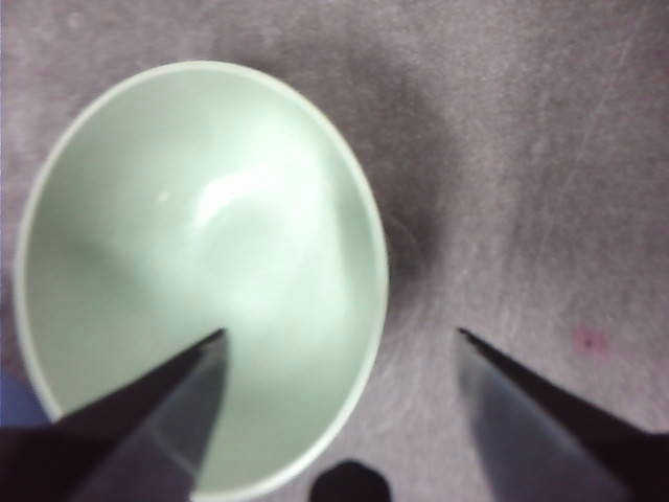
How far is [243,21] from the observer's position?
0.688 ft

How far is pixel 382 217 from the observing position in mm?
188

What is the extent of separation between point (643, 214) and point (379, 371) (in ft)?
0.358

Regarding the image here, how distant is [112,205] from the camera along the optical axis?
0.175 meters

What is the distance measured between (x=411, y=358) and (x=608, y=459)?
0.374 feet

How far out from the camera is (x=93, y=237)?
17.4 centimetres

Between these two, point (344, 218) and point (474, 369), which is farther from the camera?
point (344, 218)

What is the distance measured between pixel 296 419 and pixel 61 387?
3.03 inches

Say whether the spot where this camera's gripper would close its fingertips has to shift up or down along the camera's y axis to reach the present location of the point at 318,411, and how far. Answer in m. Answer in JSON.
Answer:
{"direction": "down", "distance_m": 0.025}

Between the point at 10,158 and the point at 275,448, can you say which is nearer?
the point at 275,448

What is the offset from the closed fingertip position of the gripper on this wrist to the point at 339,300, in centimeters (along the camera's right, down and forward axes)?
(-0.1, -0.6, 4.5)

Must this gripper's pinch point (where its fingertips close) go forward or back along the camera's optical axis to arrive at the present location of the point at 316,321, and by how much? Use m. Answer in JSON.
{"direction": "forward", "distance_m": 0.052}

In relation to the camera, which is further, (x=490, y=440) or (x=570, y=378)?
(x=570, y=378)

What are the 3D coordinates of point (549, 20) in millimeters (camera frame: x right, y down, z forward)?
(74, -83, 170)

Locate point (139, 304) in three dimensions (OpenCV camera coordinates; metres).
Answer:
(-0.080, 0.022, 0.186)

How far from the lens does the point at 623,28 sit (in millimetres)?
163

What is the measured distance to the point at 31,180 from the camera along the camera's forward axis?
9.75 inches

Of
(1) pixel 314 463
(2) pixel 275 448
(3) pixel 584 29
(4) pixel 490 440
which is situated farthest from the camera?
(1) pixel 314 463

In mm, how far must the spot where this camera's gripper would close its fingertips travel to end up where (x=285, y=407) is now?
45

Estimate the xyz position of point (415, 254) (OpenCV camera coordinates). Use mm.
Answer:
(28, 2, 184)

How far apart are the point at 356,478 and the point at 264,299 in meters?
0.081

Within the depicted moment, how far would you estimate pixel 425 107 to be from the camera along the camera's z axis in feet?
0.602

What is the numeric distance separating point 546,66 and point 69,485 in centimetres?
18.2

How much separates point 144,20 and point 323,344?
177 millimetres

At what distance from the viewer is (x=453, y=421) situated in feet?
0.583

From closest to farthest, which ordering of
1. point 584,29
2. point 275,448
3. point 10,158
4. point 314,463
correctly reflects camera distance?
1. point 275,448
2. point 584,29
3. point 314,463
4. point 10,158

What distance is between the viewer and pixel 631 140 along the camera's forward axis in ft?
0.529
